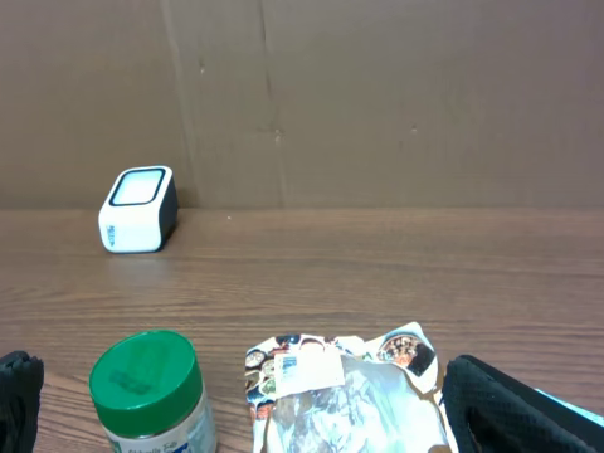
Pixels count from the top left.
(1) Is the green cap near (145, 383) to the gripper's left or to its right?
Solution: The answer is left.
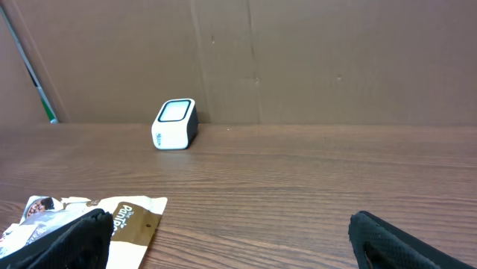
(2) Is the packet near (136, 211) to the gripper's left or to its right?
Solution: The answer is left.
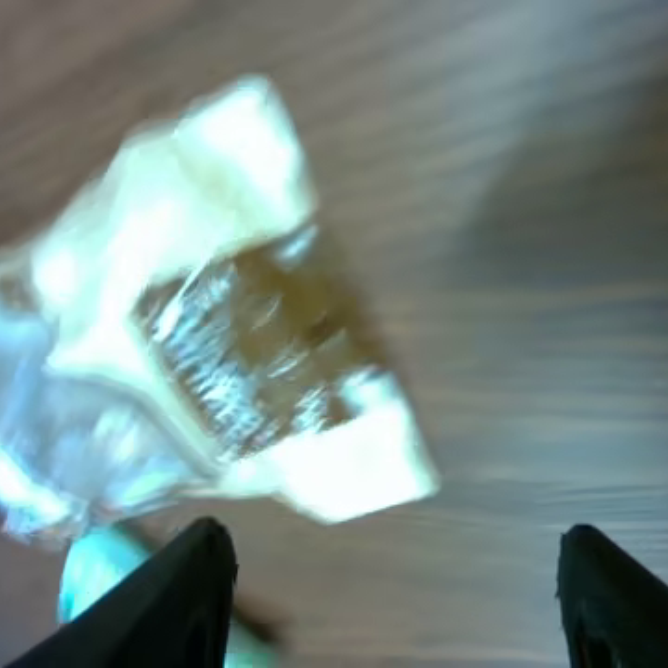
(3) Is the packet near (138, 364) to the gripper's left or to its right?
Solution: The answer is left.
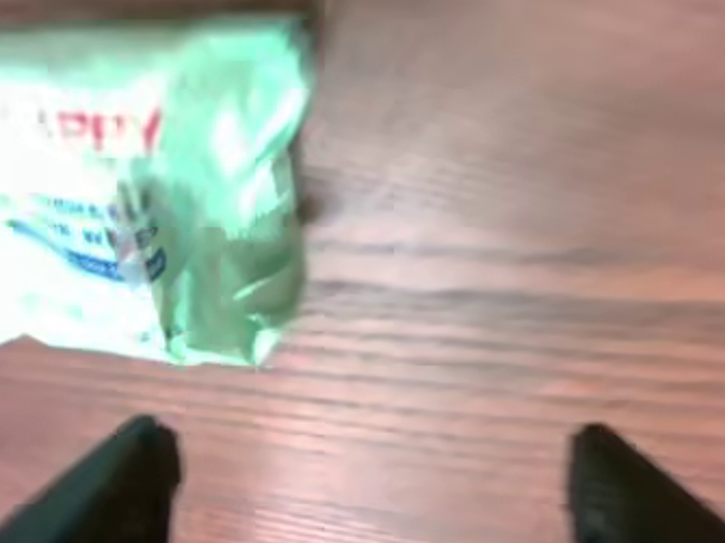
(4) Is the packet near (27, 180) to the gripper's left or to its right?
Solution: The answer is left.
